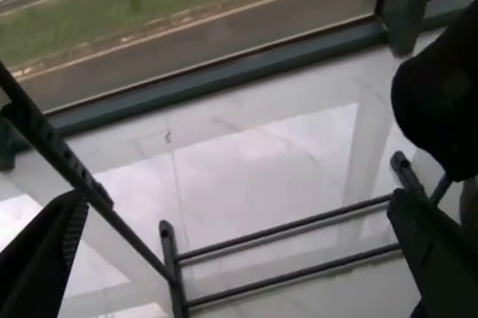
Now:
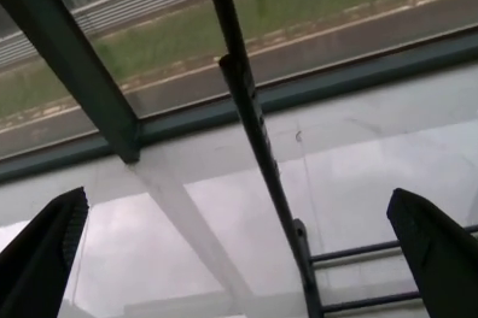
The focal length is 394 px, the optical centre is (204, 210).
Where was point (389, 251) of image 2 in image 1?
[245, 244]
